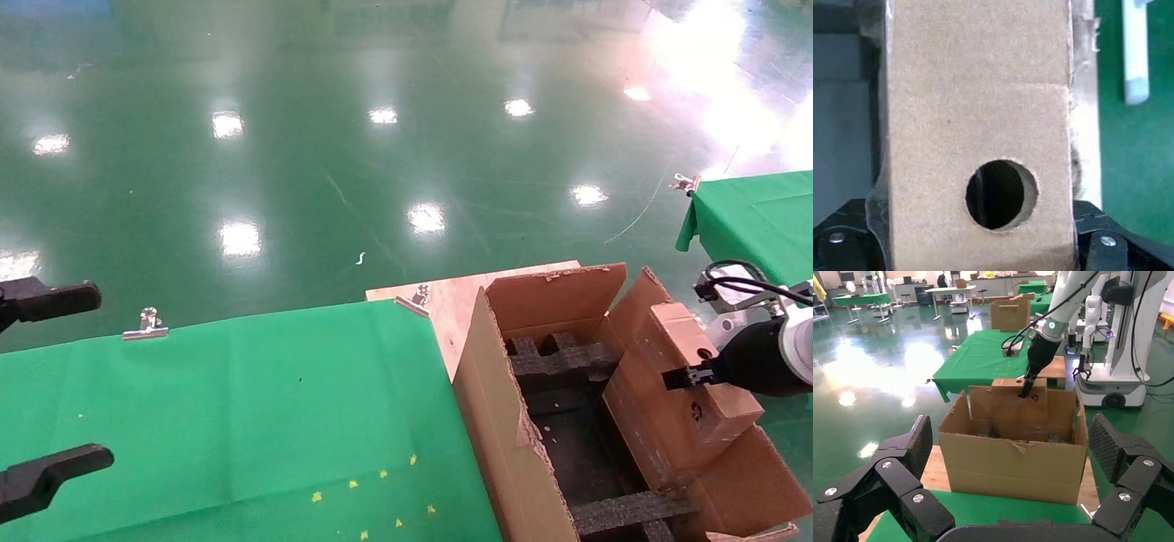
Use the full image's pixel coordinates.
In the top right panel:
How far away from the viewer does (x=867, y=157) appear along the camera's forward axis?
0.41 meters

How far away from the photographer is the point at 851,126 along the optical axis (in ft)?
1.34

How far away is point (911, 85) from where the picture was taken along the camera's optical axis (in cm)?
11.1

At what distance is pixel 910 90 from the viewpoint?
110mm

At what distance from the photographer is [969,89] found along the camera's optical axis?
0.376ft

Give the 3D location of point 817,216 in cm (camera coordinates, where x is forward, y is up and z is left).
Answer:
(40.0, -8.0, 17.4)

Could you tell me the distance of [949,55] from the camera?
4.48 inches

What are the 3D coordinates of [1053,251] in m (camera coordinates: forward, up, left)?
(0.119, -0.032, -0.017)

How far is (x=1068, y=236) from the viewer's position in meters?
0.12

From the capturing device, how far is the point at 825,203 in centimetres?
40.2

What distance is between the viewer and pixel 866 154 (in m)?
0.41

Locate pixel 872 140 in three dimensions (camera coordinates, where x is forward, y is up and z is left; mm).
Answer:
(414, -5, 121)
